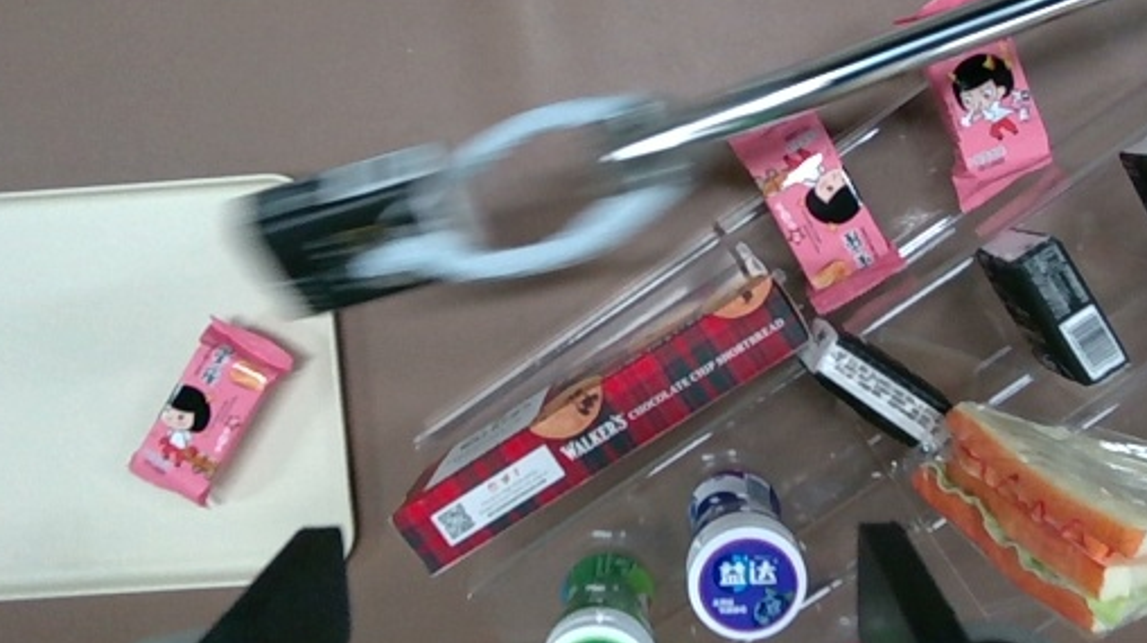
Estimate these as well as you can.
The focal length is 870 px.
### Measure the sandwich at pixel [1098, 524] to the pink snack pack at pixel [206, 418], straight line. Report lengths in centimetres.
roughly 49.1 centimetres

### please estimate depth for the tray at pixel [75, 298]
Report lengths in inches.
roughly 22.2 inches

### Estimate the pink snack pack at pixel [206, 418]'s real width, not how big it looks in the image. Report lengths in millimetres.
roughly 50 millimetres

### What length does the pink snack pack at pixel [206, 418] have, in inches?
roughly 4.4 inches

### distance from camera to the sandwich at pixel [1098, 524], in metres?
roughly 0.310 metres

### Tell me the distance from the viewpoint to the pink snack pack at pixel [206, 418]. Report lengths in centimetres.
roughly 53.2 centimetres

